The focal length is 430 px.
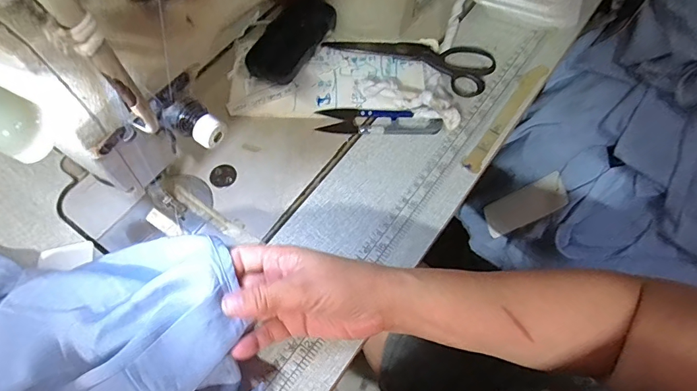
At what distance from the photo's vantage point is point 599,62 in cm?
55.4

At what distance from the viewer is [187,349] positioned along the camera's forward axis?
0.895 feet

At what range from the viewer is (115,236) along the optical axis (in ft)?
1.193

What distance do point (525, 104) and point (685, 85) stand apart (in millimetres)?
182

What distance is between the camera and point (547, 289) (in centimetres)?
31.7

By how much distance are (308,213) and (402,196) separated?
0.086 m

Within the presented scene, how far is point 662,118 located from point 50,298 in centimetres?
59.6

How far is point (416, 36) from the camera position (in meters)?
0.476

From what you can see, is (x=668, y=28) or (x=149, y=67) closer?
(x=149, y=67)

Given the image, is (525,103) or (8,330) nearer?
(8,330)

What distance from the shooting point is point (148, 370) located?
253mm

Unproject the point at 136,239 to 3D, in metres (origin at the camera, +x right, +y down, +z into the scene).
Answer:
(-0.184, 0.039, 0.363)

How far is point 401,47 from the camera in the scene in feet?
1.498

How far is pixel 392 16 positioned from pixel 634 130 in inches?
11.57

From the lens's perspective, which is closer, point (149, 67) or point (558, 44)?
point (149, 67)

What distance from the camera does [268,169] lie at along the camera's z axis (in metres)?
0.398

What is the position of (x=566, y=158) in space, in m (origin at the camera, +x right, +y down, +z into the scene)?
(0.264, -0.044, 0.533)

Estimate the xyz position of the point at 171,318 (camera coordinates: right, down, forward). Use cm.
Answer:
(-11.6, 8.1, 27.4)

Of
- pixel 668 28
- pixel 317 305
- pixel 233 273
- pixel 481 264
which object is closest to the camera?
pixel 317 305

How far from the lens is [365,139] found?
0.410 metres

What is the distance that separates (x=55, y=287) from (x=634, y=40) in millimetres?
659

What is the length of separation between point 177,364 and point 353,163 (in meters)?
0.224

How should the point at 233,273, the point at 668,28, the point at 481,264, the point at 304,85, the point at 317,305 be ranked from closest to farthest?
the point at 317,305 < the point at 233,273 < the point at 304,85 < the point at 668,28 < the point at 481,264
